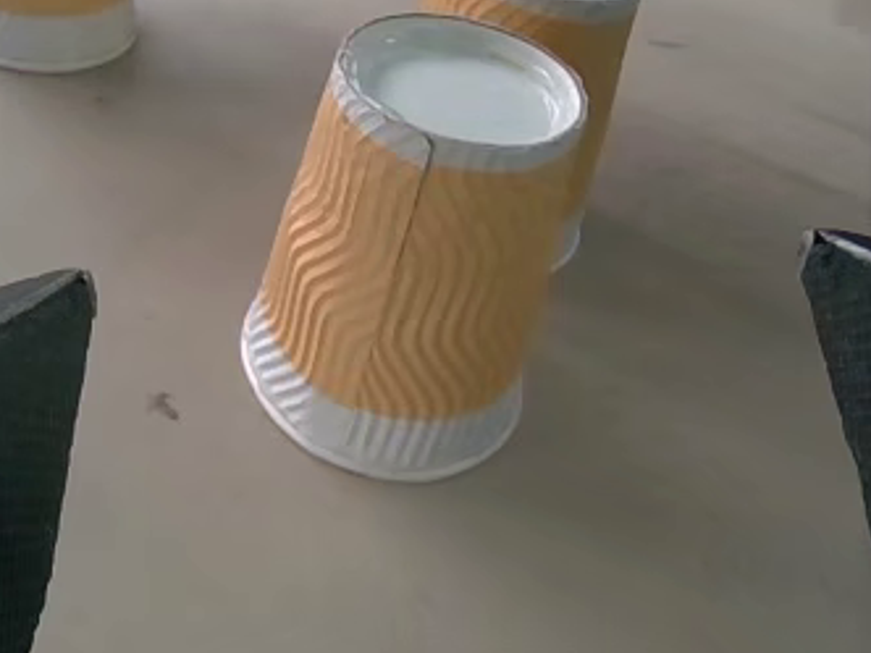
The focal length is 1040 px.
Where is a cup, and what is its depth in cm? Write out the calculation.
Pixel: (392, 321)
Edge pixels: (358, 470), (459, 20)
Size in the image = sqrt((459 - 358)^2 + (470 - 20)^2) = 461 px
True size ≈ 10.2 cm
Depth = focal length * true size / size in the image = 1040 * 10.2 / 461 = 23.0 cm
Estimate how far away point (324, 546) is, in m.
0.21
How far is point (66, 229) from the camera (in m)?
0.28
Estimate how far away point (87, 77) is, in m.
0.34
